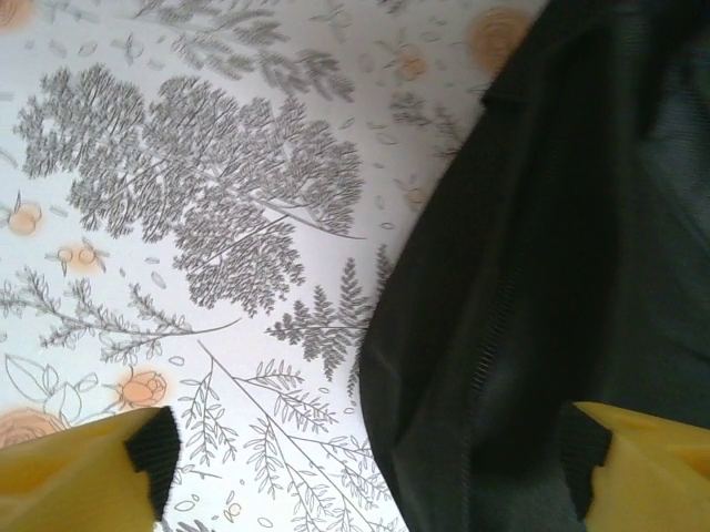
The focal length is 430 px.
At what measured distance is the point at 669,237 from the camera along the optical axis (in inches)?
5.39

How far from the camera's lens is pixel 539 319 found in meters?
0.128

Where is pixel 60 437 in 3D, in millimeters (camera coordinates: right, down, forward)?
(-54, 31, 77)

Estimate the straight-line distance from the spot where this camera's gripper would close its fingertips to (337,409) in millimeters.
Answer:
129

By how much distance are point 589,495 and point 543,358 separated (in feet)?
0.171

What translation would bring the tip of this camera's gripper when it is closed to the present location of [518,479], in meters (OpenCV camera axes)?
(0.043, 0.026, 0.028)

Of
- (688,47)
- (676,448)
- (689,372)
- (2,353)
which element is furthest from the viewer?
(2,353)

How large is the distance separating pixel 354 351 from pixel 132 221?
122 millimetres

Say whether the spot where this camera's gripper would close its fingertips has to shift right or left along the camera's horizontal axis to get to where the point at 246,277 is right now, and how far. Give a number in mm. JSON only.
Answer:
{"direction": "left", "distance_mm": 56}

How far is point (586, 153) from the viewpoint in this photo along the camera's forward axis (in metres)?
0.126

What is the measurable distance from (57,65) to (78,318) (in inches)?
4.51

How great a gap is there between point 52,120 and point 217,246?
0.092m

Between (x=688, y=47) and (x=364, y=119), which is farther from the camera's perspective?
(x=364, y=119)

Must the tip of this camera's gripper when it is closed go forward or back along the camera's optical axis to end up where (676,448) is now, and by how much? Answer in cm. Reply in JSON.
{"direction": "back", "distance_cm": 2.3}

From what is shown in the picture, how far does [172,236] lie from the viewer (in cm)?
20.2

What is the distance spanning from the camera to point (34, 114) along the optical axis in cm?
19.1

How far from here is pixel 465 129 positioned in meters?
0.224

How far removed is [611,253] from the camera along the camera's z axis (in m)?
0.124

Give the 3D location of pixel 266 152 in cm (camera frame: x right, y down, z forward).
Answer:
(-4.4, -5.5, 20.8)

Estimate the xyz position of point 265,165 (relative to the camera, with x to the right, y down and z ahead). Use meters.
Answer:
(-0.045, -0.049, 0.208)

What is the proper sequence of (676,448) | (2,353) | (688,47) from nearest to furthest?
(676,448), (688,47), (2,353)

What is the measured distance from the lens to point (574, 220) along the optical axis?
128 mm

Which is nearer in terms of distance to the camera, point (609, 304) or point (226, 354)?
point (609, 304)

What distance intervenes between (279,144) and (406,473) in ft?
0.506

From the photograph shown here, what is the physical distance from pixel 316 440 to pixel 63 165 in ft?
0.576

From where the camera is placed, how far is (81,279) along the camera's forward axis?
0.645ft

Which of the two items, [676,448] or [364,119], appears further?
[364,119]
